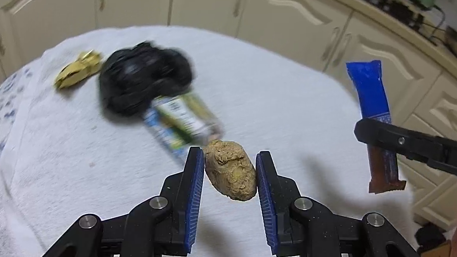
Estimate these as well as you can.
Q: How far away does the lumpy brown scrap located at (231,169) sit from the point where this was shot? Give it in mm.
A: Estimated at 118 millimetres.
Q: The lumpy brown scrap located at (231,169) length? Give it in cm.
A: Estimated 3.5 centimetres.
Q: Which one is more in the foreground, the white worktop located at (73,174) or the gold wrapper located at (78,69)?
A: The white worktop is in front.
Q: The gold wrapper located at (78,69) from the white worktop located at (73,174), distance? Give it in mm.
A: Just about 148 millimetres.
